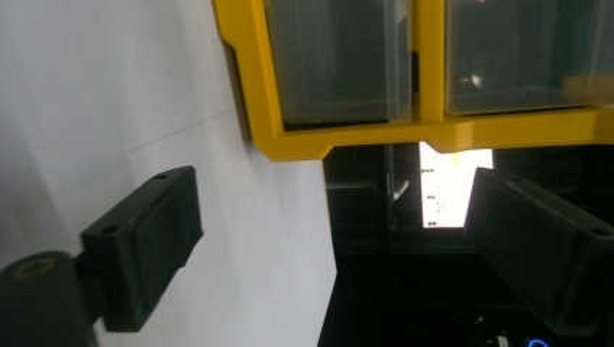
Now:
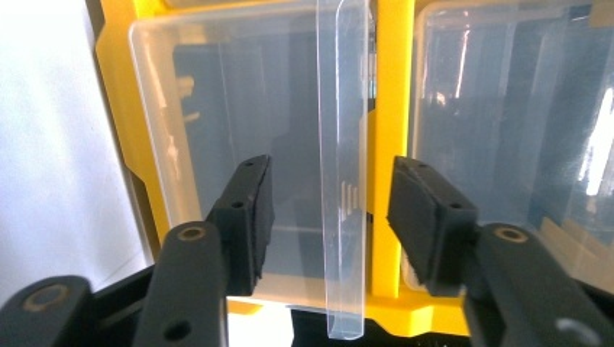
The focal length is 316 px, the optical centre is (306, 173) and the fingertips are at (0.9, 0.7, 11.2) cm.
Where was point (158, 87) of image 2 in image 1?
out of view
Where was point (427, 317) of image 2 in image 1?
[468, 133]
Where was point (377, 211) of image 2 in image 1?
[421, 48]
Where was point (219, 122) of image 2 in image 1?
out of view
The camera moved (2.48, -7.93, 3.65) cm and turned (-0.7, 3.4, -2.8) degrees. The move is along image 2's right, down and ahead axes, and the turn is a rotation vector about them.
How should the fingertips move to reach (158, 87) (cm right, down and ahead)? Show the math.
In image 1: out of view, so can't triangulate
Depth by eye: about 12.5 cm
Right of the camera = (x - centre x) * depth / focal length = (158 - 306) * 12.5 / 316 = -5.9 cm
Down from the camera = (y - centre y) * depth / focal length = (87 - 173) * 12.5 / 316 = -3.4 cm
From the fingertips = (right, down, depth) - fingertips = (-5.9, -3.4, 12.5) - (0.9, 0.7, 11.2) = (-6.8, -4.1, 1.3) cm
If I closed now, would that point be between the fingertips? no
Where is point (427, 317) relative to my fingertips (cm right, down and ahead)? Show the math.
In image 1: (468, 133)
Lens distortion: small
With the camera's turn undone = (468, 133) rotated by (0.7, -3.4, 2.8) degrees = (447, 138)
Disparity in y = 138 - 317 = -179 px
Pixels from centre = 138 - 173 = -35 px
Depth = (focal length * move down - pixels from centre * move ahead) / disparity = (316 * (-7.93) - (-35) * 3.65) / (-179) = (-2505.88 - (-127.75)) / (-179) = -2378.13 / (-179) = 13.3 cm
Right of the camera = (x - centre x) * depth / focal length = (427 - 306) * 13.3 / 316 = 5.1 cm
Down from the camera = (y - centre y) * depth / focal length = (317 - 173) * 13.3 / 316 = 6.1 cm
From the fingertips = (right, down, depth) - fingertips = (5.1, 6.1, 13.3) - (0.9, 0.7, 11.2) = (4.2, 5.4, 2.1) cm
If I closed now, would that point be between the fingertips? no
